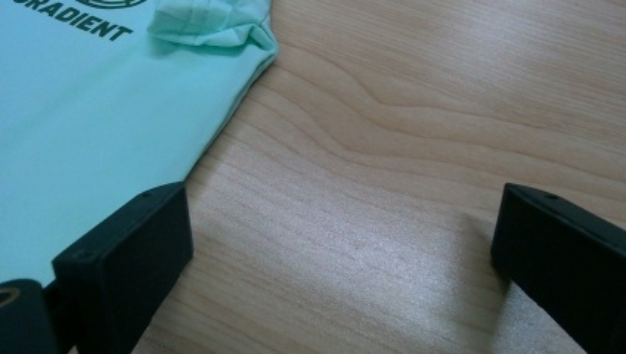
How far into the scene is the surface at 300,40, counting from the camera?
Approx. 13.9 cm
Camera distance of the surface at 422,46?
Approx. 13.7 cm
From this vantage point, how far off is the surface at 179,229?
Approx. 7.9 cm
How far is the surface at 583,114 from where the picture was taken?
Approx. 12.1 cm
